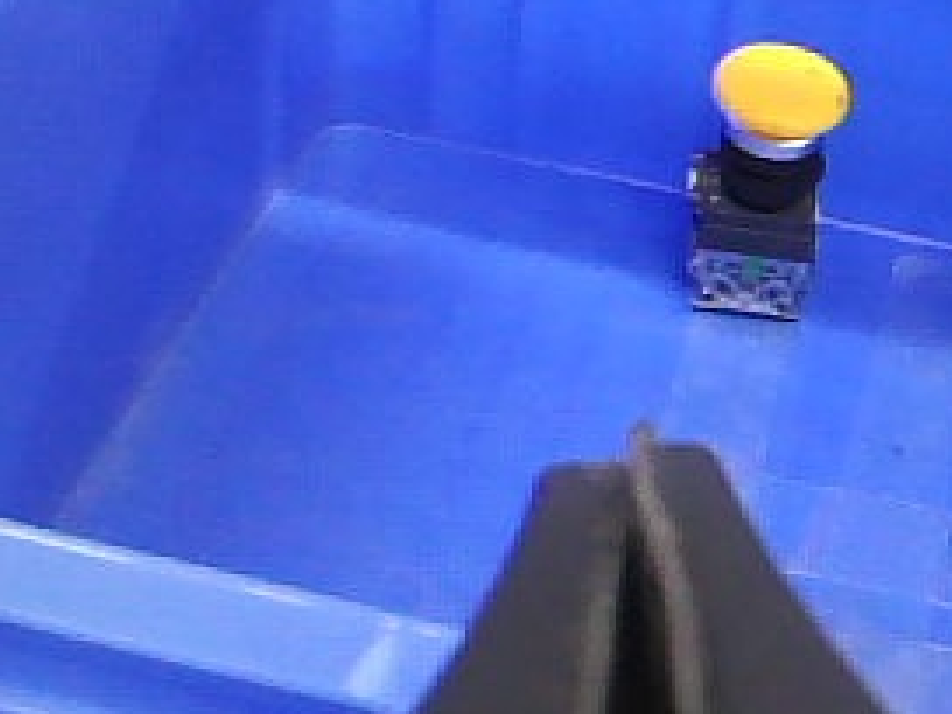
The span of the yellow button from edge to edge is 3.5 cm.
